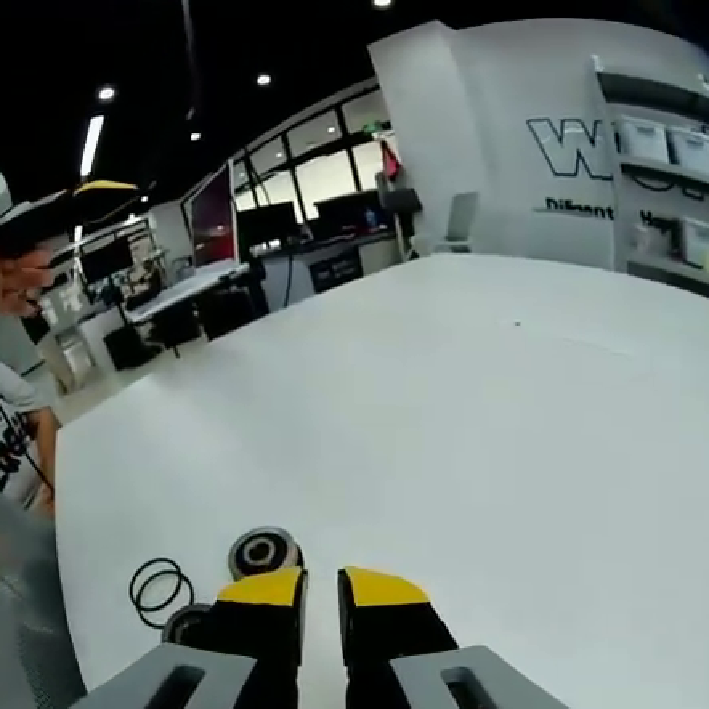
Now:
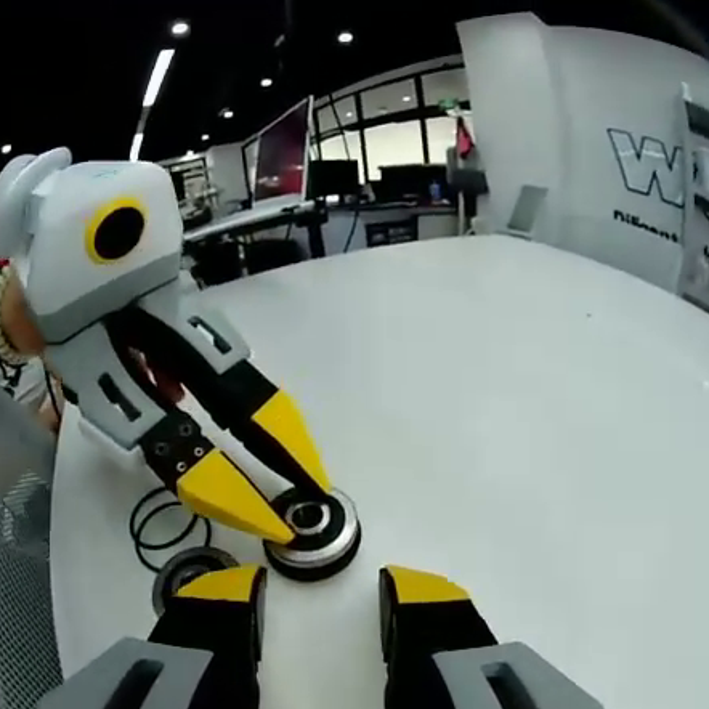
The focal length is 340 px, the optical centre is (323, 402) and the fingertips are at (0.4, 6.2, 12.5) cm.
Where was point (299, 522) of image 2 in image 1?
[253, 556]
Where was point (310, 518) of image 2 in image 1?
[262, 553]
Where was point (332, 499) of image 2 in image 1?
[276, 536]
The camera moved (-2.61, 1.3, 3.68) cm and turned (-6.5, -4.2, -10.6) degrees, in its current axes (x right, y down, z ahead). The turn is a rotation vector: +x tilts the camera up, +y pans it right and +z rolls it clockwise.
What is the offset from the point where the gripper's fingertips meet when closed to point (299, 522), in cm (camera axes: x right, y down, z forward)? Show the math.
Match in image 1: (253, 556)
Lens distortion: too large to triangulate
Estimated depth: about 13.5 cm
Right of the camera: about -1.0 cm
Down from the camera: about 5.0 cm
Offset = (right, down, depth) - fingertips = (-1.0, 5.0, 13.5) - (0.4, 6.2, 12.5) = (-1.4, -1.2, 1.0) cm
Between the fingers? maybe
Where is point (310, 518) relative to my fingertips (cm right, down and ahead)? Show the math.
Match in image 1: (262, 553)
Lens distortion: too large to triangulate
Estimated depth: about 13.6 cm
Right of the camera: about -0.5 cm
Down from the camera: about 4.9 cm
Offset = (right, down, depth) - fingertips = (-0.5, 4.9, 13.6) - (0.4, 6.2, 12.5) = (-0.9, -1.3, 1.1) cm
Between the fingers? maybe
